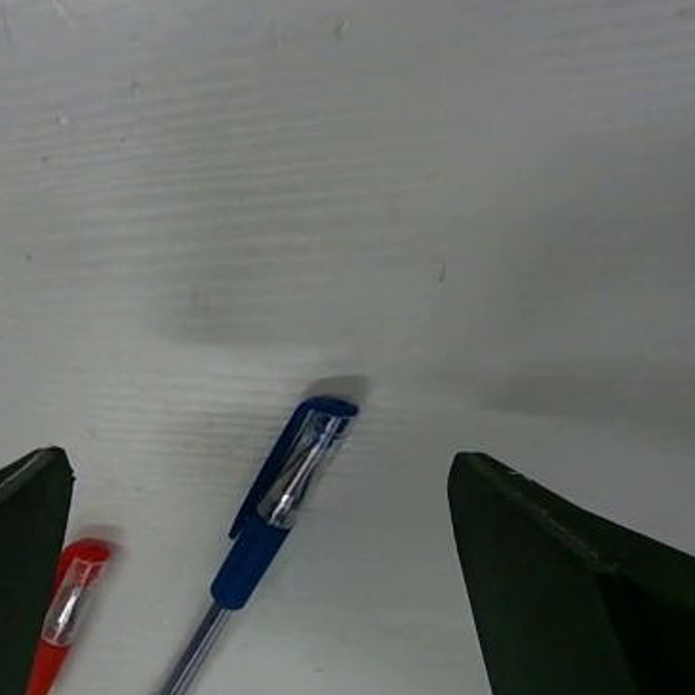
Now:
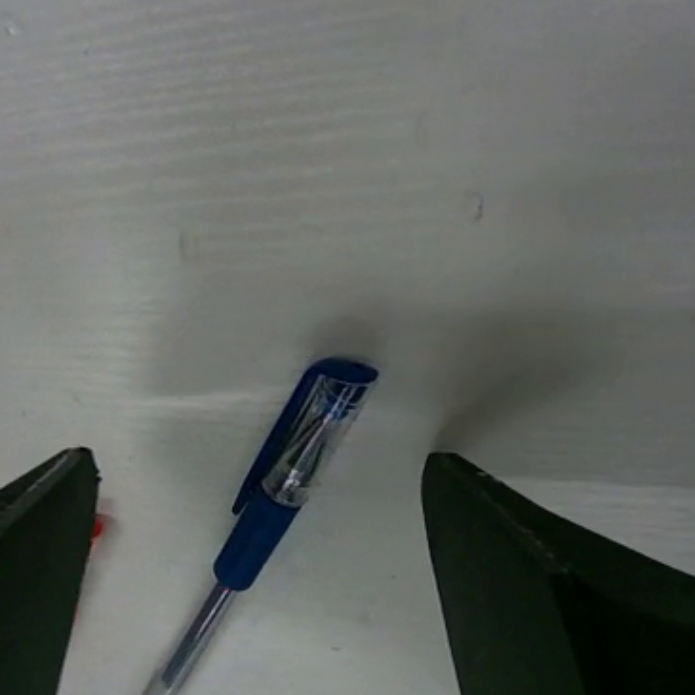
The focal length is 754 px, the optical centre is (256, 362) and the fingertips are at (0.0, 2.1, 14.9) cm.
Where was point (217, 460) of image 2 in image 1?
[217, 489]
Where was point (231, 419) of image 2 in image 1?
[231, 452]
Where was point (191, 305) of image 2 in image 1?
[199, 350]
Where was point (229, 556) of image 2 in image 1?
[225, 578]
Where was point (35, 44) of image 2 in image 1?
[80, 132]
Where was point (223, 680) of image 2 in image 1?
out of view
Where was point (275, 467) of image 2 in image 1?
[268, 493]
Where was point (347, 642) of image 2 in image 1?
[332, 663]
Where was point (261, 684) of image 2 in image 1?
out of view
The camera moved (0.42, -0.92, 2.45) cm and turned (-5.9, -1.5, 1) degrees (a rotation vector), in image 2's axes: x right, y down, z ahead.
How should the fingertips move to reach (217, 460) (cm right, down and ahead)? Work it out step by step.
In image 1: (217, 489)
Lens distortion: small
Without the rotation = (217, 489) rotated by (5.9, 1.5, -1) degrees = (239, 411)
Parallax in y = 411 - 460 = -49 px
Pixels from centre = 411 - 362 = 49 px
Depth = (focal length × move down - pixels from centre × move ahead) / parallax = (754 × (-0.92) - 49 × 2.45) / (-49) = (-693.68 - 120.05) / (-49) = -813.73 / (-49) = 16.6 cm
Right of the camera = (x - centre x) × depth / focal length = (217 - 256) × 16.6 / 754 = -0.9 cm
Down from the camera = (y - centre y) × depth / focal length = (460 - 362) × 16.6 / 754 = 2.2 cm
Offset = (right, down, depth) - fingertips = (-0.9, 2.2, 16.6) - (0.0, 2.1, 14.9) = (-0.9, 0.1, 1.7) cm
Between the fingers? maybe
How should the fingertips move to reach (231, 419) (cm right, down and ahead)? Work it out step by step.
In image 1: (231, 452)
Lens distortion: small
Without the rotation = (231, 452) rotated by (5.9, 1.5, -1) degrees = (252, 374)
Parallax in y = 374 - 419 = -45 px
Pixels from centre = 374 - 362 = 12 px
Depth = (focal length × move down - pixels from centre × move ahead) / parallax = (754 × (-0.92) - 12 × 2.45) / (-45) = (-693.68 - 29.4) / (-45) = -723.08 / (-45) = 16.1 cm
Right of the camera = (x - centre x) × depth / focal length = (231 - 256) × 16.1 / 754 = -0.5 cm
Down from the camera = (y - centre y) × depth / focal length = (419 - 362) × 16.1 / 754 = 1.2 cm
Offset = (right, down, depth) - fingertips = (-0.5, 1.2, 16.1) - (0.0, 2.1, 14.9) = (-0.5, -0.9, 1.2) cm
Between the fingers? maybe
